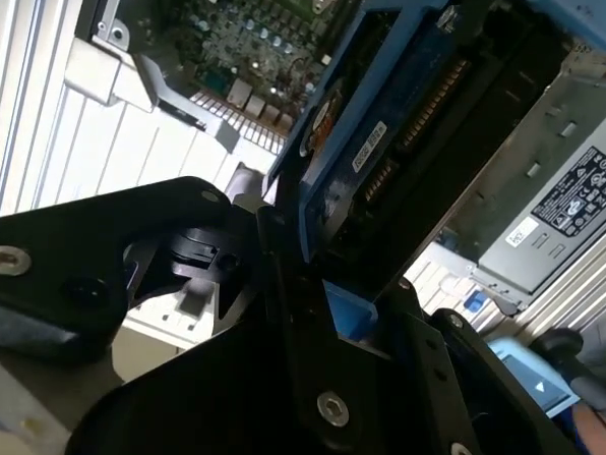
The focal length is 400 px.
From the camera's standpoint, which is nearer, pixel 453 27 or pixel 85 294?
pixel 85 294

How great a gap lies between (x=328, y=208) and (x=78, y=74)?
23.9cm

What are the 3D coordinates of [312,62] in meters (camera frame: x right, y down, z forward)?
(0.010, -0.165, 0.405)

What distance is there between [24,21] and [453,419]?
1.670ft

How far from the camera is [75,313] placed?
0.211 feet

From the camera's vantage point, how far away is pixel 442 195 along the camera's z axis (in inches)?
3.93

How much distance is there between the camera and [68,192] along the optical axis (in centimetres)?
49.2

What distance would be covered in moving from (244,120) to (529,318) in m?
0.50

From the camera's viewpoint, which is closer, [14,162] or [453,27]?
[453,27]

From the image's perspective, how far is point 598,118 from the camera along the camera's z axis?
294 millimetres

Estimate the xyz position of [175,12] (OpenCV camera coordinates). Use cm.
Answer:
(-12.1, -20.3, 38.2)

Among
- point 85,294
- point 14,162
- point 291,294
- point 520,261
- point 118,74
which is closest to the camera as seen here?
point 85,294

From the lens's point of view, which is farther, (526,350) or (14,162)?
(526,350)

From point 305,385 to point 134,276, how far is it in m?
0.05

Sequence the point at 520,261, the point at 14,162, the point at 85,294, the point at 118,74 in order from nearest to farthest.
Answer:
the point at 85,294
the point at 118,74
the point at 520,261
the point at 14,162

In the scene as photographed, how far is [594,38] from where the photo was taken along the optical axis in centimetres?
8.2

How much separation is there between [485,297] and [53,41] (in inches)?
19.43

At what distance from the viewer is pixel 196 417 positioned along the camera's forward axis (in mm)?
63

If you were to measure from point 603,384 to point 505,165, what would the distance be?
41.0cm

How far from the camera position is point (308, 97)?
0.42m

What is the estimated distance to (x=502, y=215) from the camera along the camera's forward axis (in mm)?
339

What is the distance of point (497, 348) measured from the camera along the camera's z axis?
0.57 m

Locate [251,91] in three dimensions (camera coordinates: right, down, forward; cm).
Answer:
(-5.0, -13.3, 39.4)
